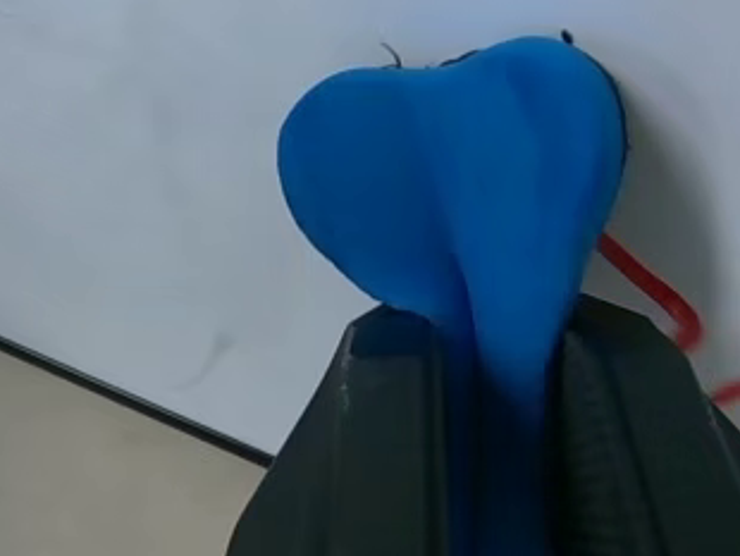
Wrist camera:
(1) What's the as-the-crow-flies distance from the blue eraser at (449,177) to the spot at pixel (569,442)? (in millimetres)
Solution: From the blue eraser at (449,177) to the spot at pixel (569,442) it is 27 millimetres.
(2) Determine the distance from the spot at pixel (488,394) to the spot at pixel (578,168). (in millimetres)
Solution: distance from the spot at pixel (488,394) to the spot at pixel (578,168) is roughly 23 millimetres
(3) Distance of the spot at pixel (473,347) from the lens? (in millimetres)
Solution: In this image, the depth of the spot at pixel (473,347) is roughly 91 millimetres.
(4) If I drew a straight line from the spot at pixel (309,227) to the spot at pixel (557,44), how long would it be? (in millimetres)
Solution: In the real scene, the spot at pixel (309,227) and the spot at pixel (557,44) are separated by 30 millimetres, point to point.
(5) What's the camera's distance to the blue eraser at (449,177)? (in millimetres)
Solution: The distance between the lens and the blue eraser at (449,177) is 90 millimetres.
